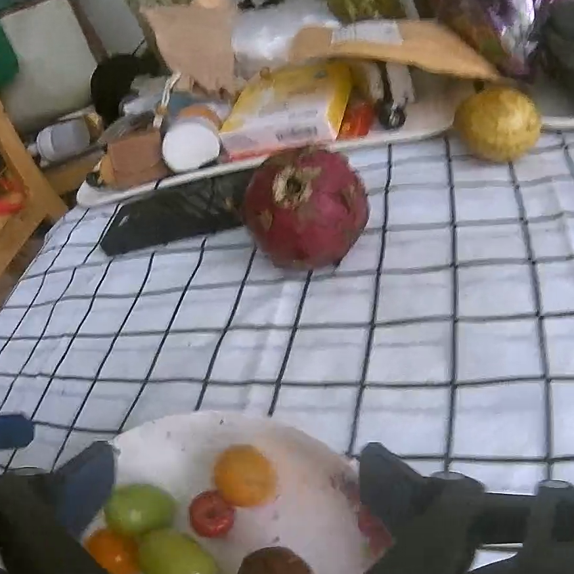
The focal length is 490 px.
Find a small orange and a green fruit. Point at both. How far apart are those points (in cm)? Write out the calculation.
Small orange: at (245, 477), depth ≈ 20.7 cm
Green fruit: at (169, 557), depth ≈ 19.0 cm
Gap in the image plane ≈ 4.5 cm
Depth gap = 20.7 - 19.0 = 1.7 cm
Total distance = sqrt(gap in the image plane^2 + depth gap^2) = sqrt(4.5^2 + 1.7^2) = 4.8 cm
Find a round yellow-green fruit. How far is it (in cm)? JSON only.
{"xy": [498, 121], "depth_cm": 27.5}
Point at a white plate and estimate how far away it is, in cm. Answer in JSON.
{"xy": [311, 519], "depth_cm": 19.9}
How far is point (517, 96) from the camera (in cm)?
27.1
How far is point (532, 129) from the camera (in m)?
0.27
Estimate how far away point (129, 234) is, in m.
0.42
